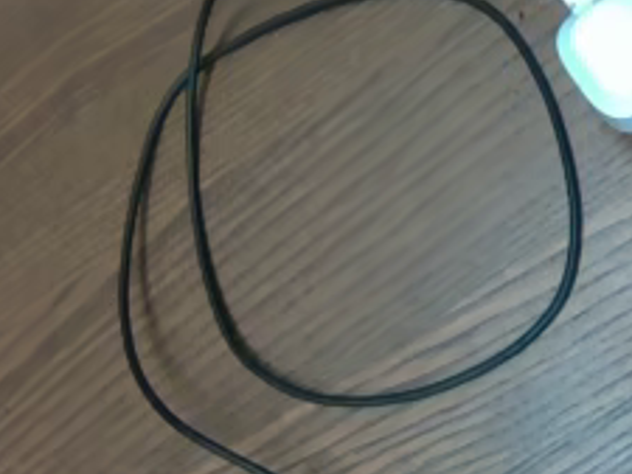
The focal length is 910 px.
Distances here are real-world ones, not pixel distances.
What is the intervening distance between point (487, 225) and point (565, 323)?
0.187ft

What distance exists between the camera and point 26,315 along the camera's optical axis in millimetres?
514

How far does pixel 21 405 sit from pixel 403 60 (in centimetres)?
26.5

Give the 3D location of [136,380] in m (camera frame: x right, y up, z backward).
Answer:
(-0.085, -0.071, -0.477)

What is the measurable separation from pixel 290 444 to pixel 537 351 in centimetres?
12.5

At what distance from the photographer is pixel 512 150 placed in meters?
0.404

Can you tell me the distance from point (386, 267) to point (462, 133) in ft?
0.235

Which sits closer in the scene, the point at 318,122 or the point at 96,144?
the point at 318,122

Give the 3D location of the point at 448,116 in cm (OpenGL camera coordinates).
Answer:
(6.2, 5.6, -42.1)

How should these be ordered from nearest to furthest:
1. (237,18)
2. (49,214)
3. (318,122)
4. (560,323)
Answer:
(560,323) < (318,122) < (237,18) < (49,214)

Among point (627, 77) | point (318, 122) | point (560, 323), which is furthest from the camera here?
point (318, 122)

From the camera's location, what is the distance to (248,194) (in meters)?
0.464

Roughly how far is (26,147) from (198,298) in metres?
0.141

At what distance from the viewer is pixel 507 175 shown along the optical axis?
0.404 meters

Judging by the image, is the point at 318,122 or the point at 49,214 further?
the point at 49,214

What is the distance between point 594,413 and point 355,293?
12.4 centimetres

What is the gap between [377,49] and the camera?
443 mm

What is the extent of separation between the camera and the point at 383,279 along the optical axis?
424 millimetres

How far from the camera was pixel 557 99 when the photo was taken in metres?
0.398

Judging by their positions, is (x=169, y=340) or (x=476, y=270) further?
(x=169, y=340)

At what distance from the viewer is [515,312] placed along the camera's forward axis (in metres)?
0.393

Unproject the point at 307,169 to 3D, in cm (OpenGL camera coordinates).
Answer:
(-0.2, 3.3, -45.1)

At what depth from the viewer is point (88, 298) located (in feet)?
1.633
